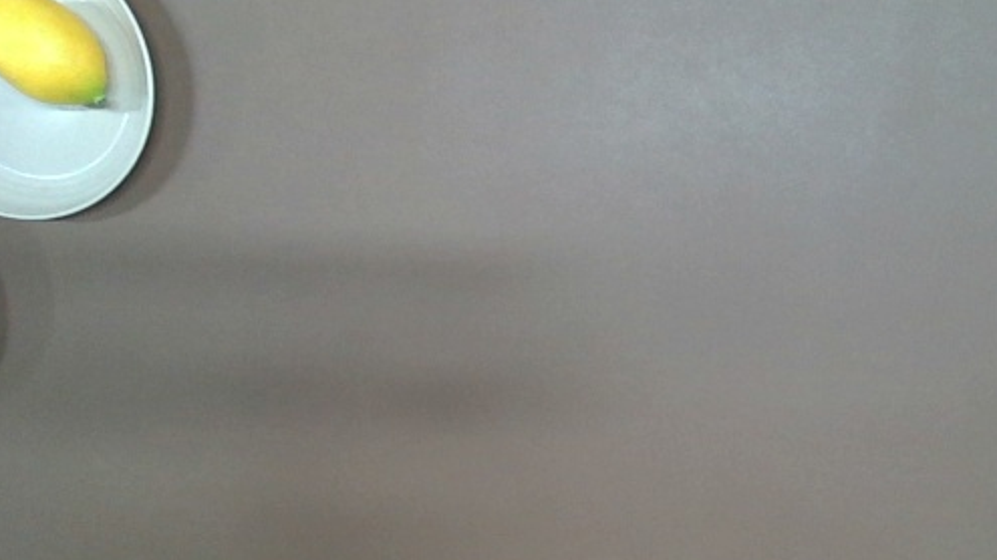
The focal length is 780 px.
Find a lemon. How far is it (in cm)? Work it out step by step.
Position in the image: (29, 37)
Edge pixels: (17, 87), (65, 7)
Apparent span = √((65 - 17)² + (87 - 7)²) = 93 px
True span ≈ 6.1 cm
Distance from the camera = focal length · true span / apparent span = 780 · 6.1 / 93 = 51.2 cm
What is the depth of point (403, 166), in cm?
56.9
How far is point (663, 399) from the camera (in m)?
0.601
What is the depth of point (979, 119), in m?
0.554
